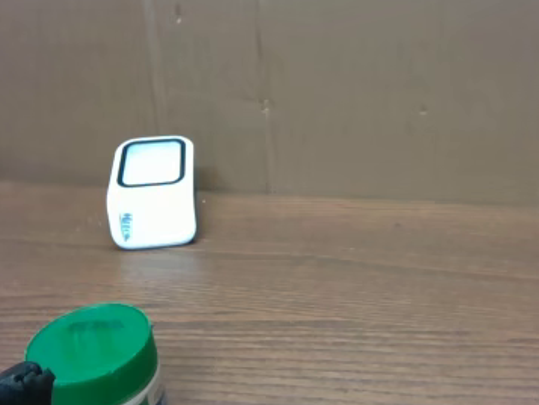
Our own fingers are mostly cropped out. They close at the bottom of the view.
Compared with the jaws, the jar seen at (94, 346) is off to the left.
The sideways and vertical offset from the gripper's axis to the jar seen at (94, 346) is 117 mm left and 104 mm down.
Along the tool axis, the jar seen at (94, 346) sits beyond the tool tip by 136 mm.
